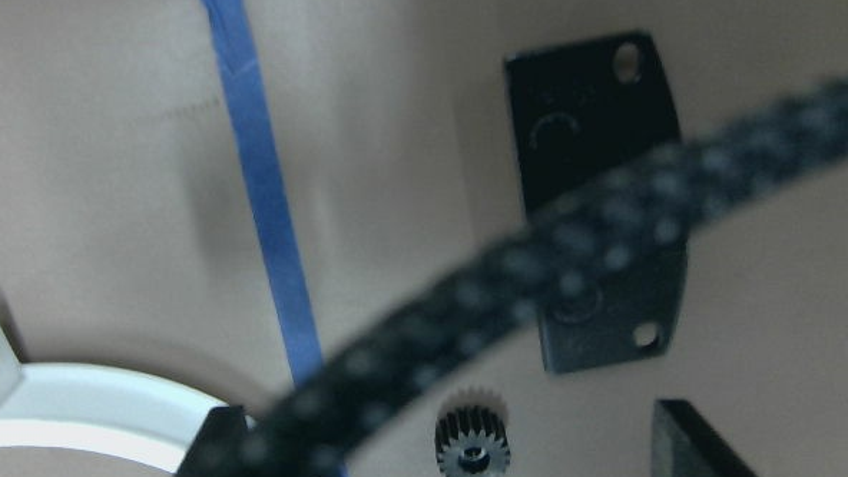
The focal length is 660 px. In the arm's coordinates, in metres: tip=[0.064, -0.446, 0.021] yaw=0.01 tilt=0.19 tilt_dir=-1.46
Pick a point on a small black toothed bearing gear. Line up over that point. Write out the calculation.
Small black toothed bearing gear: pixel (470, 440)
Where the gripper would land: (436, 359)
Offset right in the image ≈ 0.011 m
Offset up in the image ≈ -0.029 m
Image right, in the arm's axes = (cos(yaw), sin(yaw)) = (cos(0.01), sin(0.01)) = (1.000, 0.010)
Image up, in the arm's axes = (-sin(yaw), cos(yaw)) = (-0.010, 1.000)
Move = offset right × image right + offset up × image up = 0.011 × (1.000, 0.010) + (-0.029) × (-0.010, 1.000) = (0.011, -0.029) m
Goal = tip + move = (0.064, -0.446) + (0.011, -0.029) = (0.075, -0.475) m
Length of the move = √(0.011² + (-0.029)²) = 0.031 m
Lined up already (within 0.02 m)? 0.031 ≥ 0.02, so no
